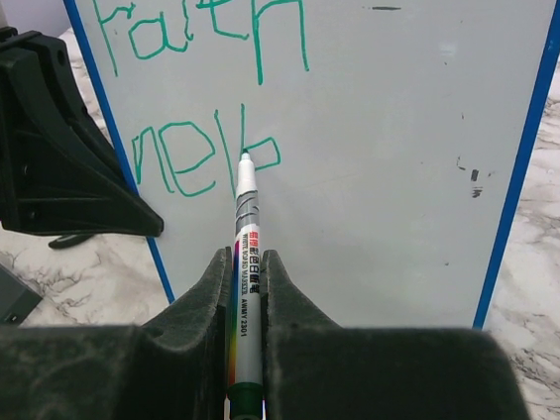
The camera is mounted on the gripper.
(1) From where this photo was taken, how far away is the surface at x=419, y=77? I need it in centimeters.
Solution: Depth: 16.6 centimeters.
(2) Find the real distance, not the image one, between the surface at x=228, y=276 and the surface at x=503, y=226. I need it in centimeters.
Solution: It comes to 15.5 centimeters.
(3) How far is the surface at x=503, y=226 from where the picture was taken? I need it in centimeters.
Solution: Its depth is about 19.9 centimeters.
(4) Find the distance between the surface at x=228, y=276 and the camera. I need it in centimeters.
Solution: It's 11.5 centimeters away.
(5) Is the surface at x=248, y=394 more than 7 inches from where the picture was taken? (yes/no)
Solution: no
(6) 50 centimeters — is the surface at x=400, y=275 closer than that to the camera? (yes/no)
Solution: yes
